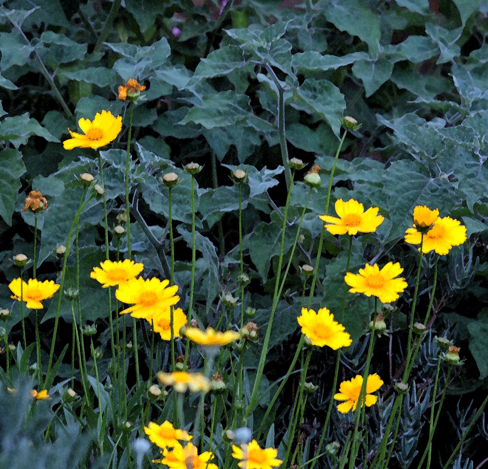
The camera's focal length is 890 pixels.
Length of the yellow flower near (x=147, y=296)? 4.8 centimeters
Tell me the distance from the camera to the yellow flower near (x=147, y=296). 68.9 centimeters
